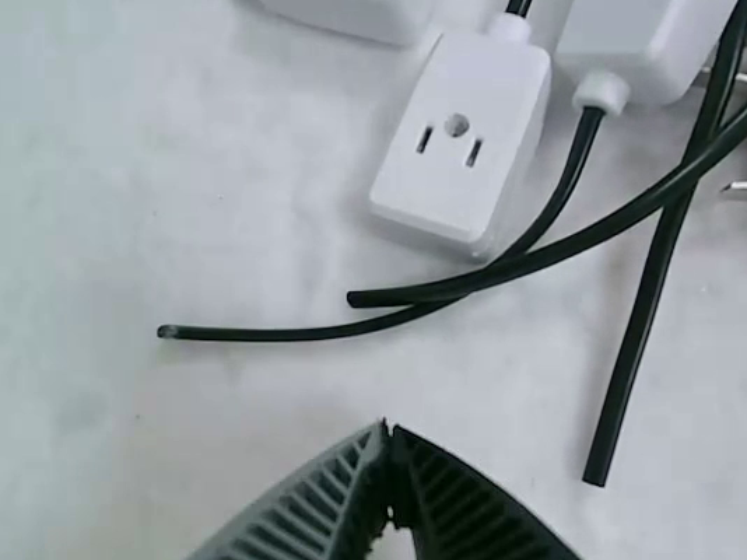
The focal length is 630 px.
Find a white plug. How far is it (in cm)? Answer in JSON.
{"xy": [635, 45], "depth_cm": 11.6}
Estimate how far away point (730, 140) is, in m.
0.115
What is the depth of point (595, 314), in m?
0.130
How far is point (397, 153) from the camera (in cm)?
12.7
